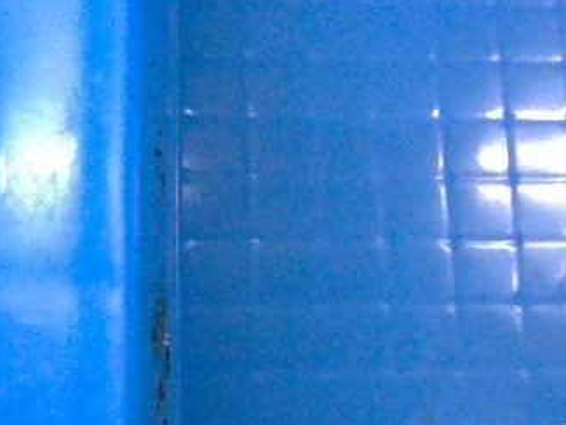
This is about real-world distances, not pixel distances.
Q1. Give me the direct distance from the point at (458,187) to the point at (483,67).
A1. 0.043m

Q2. Please tell me the depth of the point at (260,23) as seen from the camera.
A2. 0.240m

Q3. Tell me how far into the scene the point at (262,23) sits, measured from the camera.
A3. 0.240m

Q4. Taking 0.4m as the threshold, is the point at (483,67) beyond it from the camera? Reply YES or NO.
A4. NO

Q5. Relative to the camera, is the point at (65,192) farther off than the point at (458,187)? Reply YES or NO.
A5. NO

